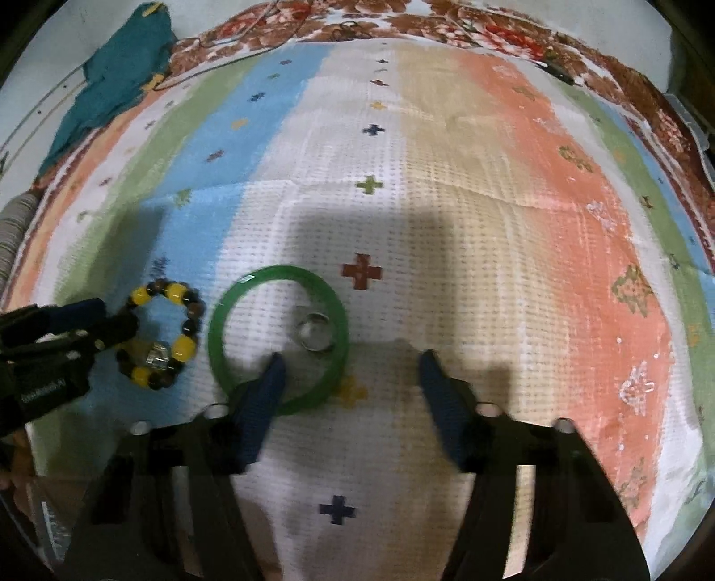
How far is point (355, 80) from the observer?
9.38 inches

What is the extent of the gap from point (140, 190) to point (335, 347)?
24.8cm

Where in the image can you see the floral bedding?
(402, 22)

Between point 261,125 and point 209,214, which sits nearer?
point 209,214

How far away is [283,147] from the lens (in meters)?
0.186

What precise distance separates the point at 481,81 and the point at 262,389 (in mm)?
387

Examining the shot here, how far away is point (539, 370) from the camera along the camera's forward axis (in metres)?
0.109

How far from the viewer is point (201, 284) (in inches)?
5.58

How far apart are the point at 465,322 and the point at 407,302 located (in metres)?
0.029

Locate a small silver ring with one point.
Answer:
[317,337]

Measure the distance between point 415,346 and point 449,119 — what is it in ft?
0.657

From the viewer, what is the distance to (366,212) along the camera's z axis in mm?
149

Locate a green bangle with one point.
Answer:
(277, 270)

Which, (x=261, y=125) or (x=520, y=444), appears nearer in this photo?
(x=520, y=444)

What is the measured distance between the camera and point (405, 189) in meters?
0.154

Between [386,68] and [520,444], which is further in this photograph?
[386,68]

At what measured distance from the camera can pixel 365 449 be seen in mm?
103

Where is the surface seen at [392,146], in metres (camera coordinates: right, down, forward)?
(0.025, -0.103, 0.173)

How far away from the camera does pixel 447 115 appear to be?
7.86 inches

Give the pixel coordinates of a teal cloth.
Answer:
(120, 67)

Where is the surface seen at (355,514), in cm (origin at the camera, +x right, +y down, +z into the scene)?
(-0.1, 9.5, 9.0)
